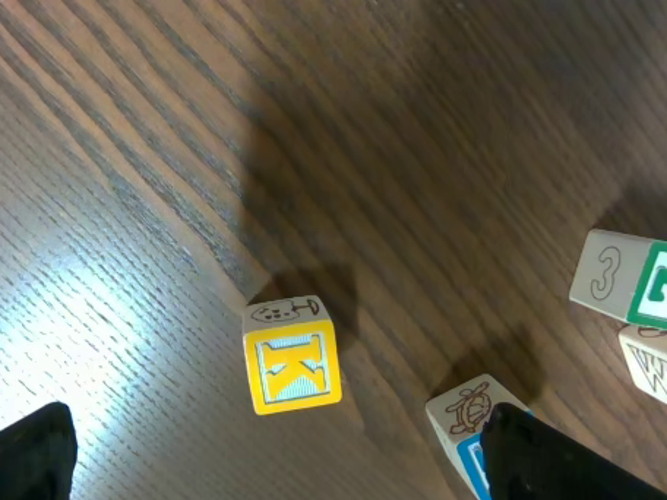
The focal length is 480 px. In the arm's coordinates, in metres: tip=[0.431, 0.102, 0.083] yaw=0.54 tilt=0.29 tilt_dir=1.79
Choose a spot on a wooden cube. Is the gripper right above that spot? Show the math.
Wooden cube: pixel (290, 341)
Where the gripper would land: (254, 335)
Offset right in the image: about 0.011 m
Offset up in the image: about -0.002 m
Image right, in the arm's axes = (cos(yaw), sin(yaw)) = (cos(0.54), sin(0.54)) = (0.858, 0.514)
Image up, in the arm's axes = (-sin(yaw), cos(yaw)) = (-0.514, 0.858)
Move = offset right * image right + offset up * image up = 0.011 * (0.858, 0.514) + (-0.002) * (-0.514, 0.858) = (0.010, 0.004) m
New position = tip + move = (0.431, 0.102) + (0.010, 0.004) = (0.441, 0.106) m
Distance to move = sqrt(0.010^2 + 0.004^2) = 0.011 m
Lined up (within 0.02 m)? 0.011 < 0.02, so yes
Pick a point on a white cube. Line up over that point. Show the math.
White cube: pixel (458, 410)
Where the gripper would land: (254, 335)
Offset right in the image: about 0.079 m
Offset up in the image: about -0.037 m
Image right, in the arm's axes = (cos(yaw), sin(yaw)) = (cos(0.54), sin(0.54)) = (0.858, 0.514)
Image up, in the arm's axes = (-sin(yaw), cos(yaw)) = (-0.514, 0.858)
Move = offset right * image right + offset up * image up = 0.079 * (0.858, 0.514) + (-0.037) * (-0.514, 0.858) = (0.087, 0.009) m
New position = tip + move = (0.431, 0.102) + (0.087, 0.009) = (0.518, 0.111) m
Distance to move = sqrt(0.087^2 + 0.009^2) = 0.087 m
Already lined up (within 0.02 m)? 0.087 >= 0.02, so no
